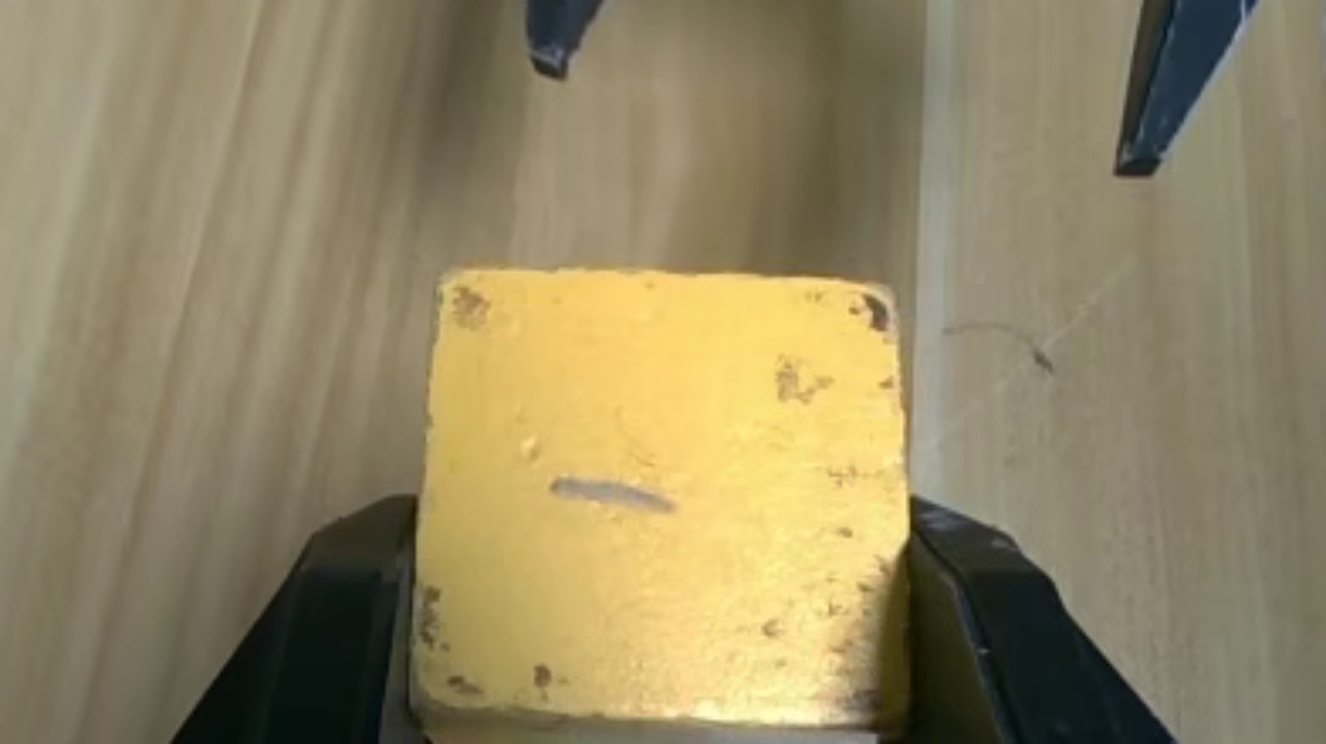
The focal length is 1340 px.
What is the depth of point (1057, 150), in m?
0.276
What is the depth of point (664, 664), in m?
0.108
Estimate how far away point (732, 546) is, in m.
0.111
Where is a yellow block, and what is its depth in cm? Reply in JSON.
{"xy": [668, 522], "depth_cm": 11.1}
